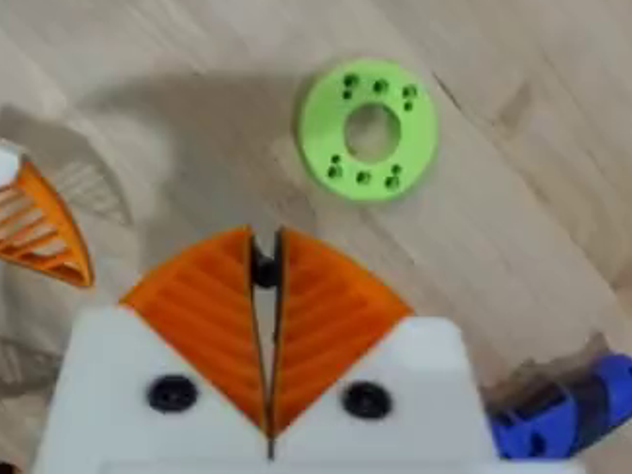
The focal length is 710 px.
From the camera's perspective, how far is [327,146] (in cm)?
44.1

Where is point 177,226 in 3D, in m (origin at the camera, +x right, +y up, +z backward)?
(-0.089, 0.007, -0.450)

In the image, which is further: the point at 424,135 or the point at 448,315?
the point at 448,315

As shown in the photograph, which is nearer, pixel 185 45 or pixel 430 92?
pixel 185 45

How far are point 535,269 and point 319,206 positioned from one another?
161mm

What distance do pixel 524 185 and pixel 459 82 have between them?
8.5cm

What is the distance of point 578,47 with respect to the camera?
487 millimetres

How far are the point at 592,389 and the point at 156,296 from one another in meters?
0.414

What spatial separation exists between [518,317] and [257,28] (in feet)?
0.881

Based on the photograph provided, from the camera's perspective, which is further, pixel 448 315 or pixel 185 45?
pixel 448 315

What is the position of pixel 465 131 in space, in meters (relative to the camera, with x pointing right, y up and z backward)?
(0.098, 0.071, -0.481)

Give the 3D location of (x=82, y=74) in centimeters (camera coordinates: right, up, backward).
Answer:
(-14.2, 9.9, -42.0)

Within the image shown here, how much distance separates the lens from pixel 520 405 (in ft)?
1.664

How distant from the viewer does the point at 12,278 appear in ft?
1.424

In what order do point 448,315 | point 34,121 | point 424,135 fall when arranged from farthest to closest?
1. point 448,315
2. point 424,135
3. point 34,121

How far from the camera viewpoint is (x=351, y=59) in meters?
0.454

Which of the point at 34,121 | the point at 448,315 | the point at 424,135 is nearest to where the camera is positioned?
the point at 34,121

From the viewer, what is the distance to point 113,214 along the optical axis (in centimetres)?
44.0

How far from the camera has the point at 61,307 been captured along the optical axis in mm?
444

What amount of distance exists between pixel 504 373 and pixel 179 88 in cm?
30.1

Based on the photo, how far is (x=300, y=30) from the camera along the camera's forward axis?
443 mm

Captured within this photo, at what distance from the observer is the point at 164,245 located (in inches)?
17.76

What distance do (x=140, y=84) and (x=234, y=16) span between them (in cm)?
7.2
